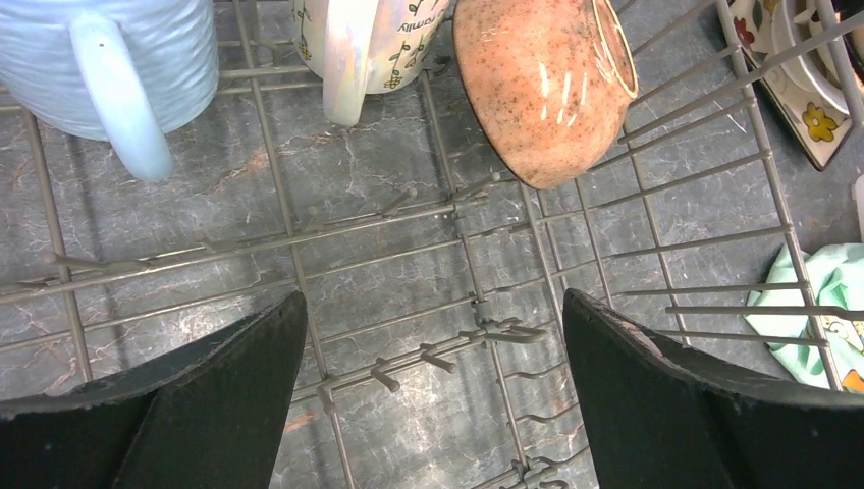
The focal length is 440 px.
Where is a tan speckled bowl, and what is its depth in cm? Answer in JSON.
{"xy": [544, 58], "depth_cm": 21.4}
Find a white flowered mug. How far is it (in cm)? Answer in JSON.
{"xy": [361, 38], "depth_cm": 17.7}
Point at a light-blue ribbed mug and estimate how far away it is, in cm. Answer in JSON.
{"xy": [109, 61], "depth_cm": 14.8}
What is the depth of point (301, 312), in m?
0.142
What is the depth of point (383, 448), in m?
0.295
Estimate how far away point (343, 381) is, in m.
0.287
